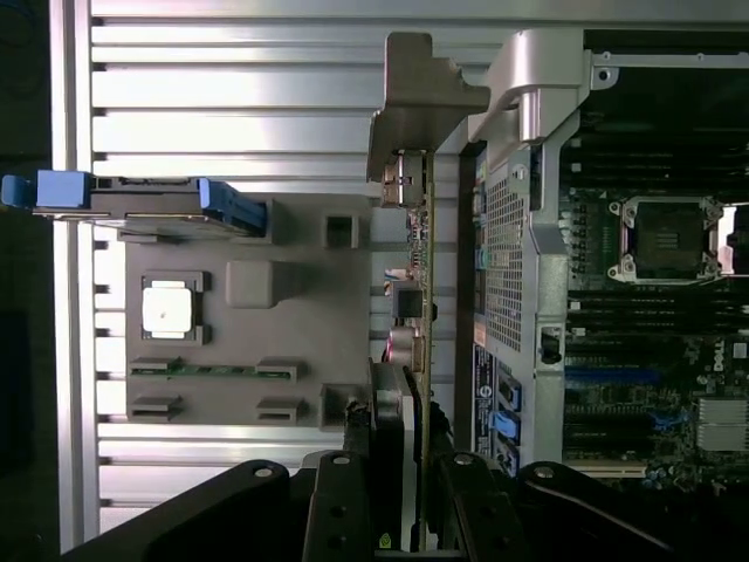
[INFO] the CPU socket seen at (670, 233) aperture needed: 8cm
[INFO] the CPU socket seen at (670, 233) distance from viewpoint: 39cm
